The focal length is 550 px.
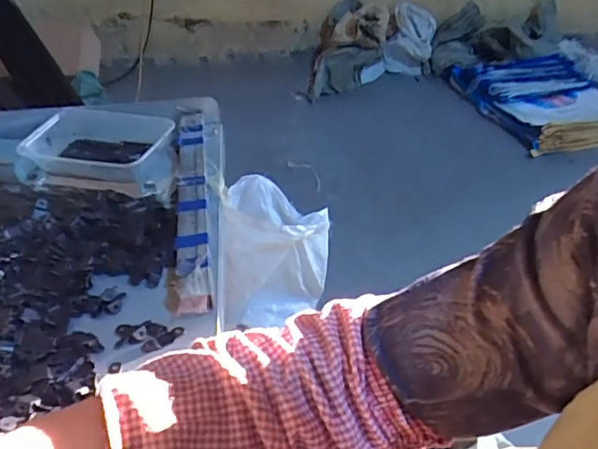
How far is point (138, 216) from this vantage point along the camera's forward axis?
0.574m

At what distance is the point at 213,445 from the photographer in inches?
12.63

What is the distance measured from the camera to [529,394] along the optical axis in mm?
305

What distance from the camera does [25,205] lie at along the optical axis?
585 mm

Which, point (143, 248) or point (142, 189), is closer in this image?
point (143, 248)

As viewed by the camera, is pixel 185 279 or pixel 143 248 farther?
pixel 143 248

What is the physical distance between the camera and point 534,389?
30.4 cm

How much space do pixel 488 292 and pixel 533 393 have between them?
60mm

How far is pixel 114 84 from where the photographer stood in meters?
2.678

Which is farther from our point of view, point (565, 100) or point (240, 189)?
point (565, 100)

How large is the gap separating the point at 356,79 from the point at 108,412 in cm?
248.7

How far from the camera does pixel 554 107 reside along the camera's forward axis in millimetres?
2399

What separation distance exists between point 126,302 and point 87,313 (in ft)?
0.110

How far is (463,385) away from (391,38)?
2677 mm

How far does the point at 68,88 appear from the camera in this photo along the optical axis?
1770 millimetres

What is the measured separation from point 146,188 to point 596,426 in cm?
49.7

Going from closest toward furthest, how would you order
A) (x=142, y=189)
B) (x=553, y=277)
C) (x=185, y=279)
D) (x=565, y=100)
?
(x=553, y=277)
(x=185, y=279)
(x=142, y=189)
(x=565, y=100)

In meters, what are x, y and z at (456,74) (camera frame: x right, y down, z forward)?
(0.751, -0.716, 2.604)

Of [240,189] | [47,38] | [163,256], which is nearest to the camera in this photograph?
[163,256]

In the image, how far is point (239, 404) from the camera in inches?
13.03

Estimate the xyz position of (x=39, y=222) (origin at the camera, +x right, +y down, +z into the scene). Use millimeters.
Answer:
(-266, -2, 559)

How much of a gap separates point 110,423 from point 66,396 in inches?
4.56

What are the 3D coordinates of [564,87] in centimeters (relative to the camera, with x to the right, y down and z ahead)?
(121.8, -63.0, 249.7)
